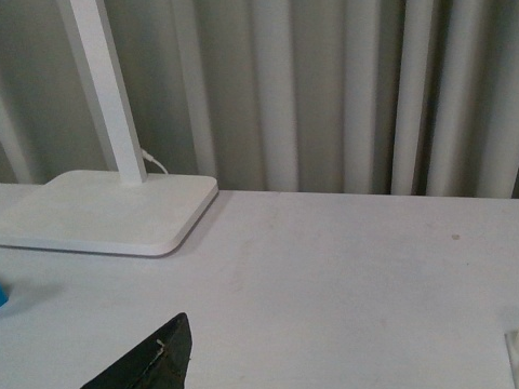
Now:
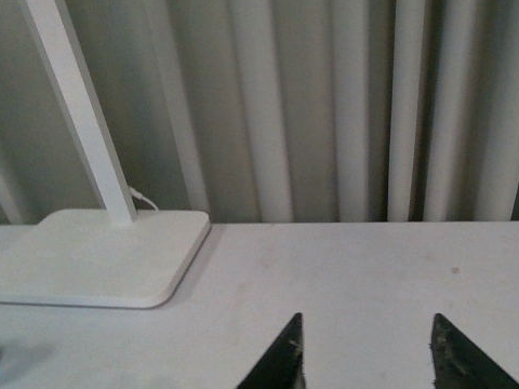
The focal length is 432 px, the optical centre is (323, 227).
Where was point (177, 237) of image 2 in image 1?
[186, 197]
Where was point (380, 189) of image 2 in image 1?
[384, 164]
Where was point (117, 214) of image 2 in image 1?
[128, 175]
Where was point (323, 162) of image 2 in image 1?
[331, 135]
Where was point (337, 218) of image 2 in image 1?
[342, 189]
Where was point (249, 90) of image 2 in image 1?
[262, 58]
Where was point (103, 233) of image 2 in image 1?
[113, 192]
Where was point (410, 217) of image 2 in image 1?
[413, 190]
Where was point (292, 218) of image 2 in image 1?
[298, 187]
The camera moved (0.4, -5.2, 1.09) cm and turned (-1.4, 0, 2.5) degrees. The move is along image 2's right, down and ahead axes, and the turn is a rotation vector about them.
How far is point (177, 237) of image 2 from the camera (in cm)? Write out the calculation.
In image 1: (186, 197)
Lens distortion: small
Without the rotation = (186, 197) rotated by (1.4, 0, -2.5) degrees = (184, 192)
Shift in y = 192 - 237 = -45 px
Pixels from centre = 192 - 227 = -35 px
Depth = (focal length * move down - pixels from centre * move ahead) / shift = (432 * (-5.2) - (-35) * 1.09) / (-45) = (-2246.4 - (-38.15)) / (-45) = -2208.25 / (-45) = 49.1 cm
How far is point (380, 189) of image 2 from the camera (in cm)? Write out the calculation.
In image 1: (384, 164)
Lens distortion: small
Without the rotation = (384, 164) rotated by (1.4, 0, -2.5) degrees = (381, 151)
Shift in y = 151 - 189 = -38 px
Pixels from centre = 151 - 227 = -76 px
Depth = (focal length * move down - pixels from centre * move ahead) / shift = (432 * (-5.2) - (-76) * 1.09) / (-38) = (-2246.4 - (-82.84)) / (-38) = -2163.56 / (-38) = 56.9 cm
